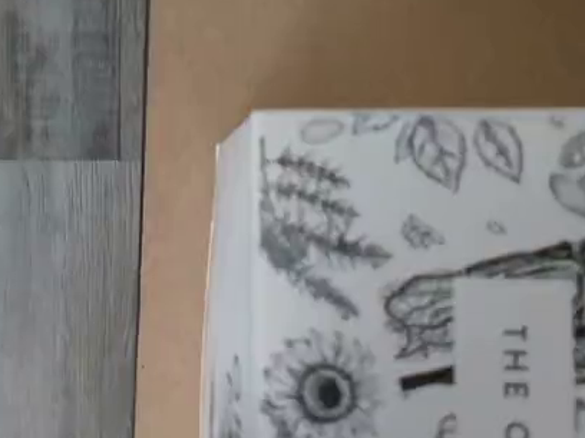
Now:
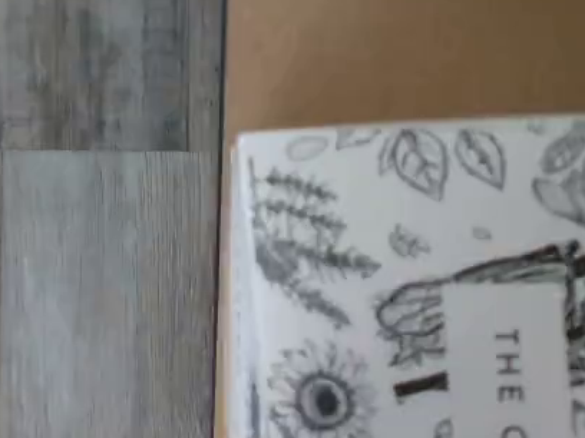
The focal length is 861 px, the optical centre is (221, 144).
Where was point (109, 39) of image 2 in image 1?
[37, 43]
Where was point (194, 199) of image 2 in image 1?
[126, 210]
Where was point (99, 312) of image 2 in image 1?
[26, 329]
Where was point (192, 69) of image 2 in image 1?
[125, 75]
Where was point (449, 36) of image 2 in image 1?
[380, 42]
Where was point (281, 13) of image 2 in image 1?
[207, 17]
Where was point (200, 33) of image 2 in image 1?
[132, 38]
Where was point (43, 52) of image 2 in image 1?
out of view
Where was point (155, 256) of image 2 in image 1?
[85, 270]
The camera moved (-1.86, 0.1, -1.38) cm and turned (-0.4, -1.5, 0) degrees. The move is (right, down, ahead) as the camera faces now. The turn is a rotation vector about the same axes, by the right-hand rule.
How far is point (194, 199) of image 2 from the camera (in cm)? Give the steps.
Same point in image 1: (126, 210)
Lens distortion: small
Without the rotation = (126, 210) rotated by (0.4, 1.5, 0) degrees = (149, 204)
Disparity in x = 149 − 194 = -45 px
Pixels from centre = 149 − 221 = -72 px
Depth = (focal length × move right − pixels from centre × move ahead) ÷ disparity = (861 × (-1.86) − (-72) × (-1.38)) ÷ (-45) = (-1601.46 − 99.36) ÷ (-45) = -1700.82 ÷ (-45) = 37.8 cm
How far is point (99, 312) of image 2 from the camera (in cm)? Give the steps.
Same point in image 1: (26, 329)
Lens distortion: small
Without the rotation = (26, 329) rotated by (0.4, 1.5, 0) degrees = (50, 322)
Disparity in x = 50 − 99 = -49 px
Pixels from centre = 50 − 221 = -171 px
Depth = (focal length × move right − pixels from centre × move ahead) ÷ disparity = (861 × (-1.86) − (-171) × (-1.38)) ÷ (-49) = (-1601.46 − 235.98) ÷ (-49) = -1837.44 ÷ (-49) = 37.5 cm
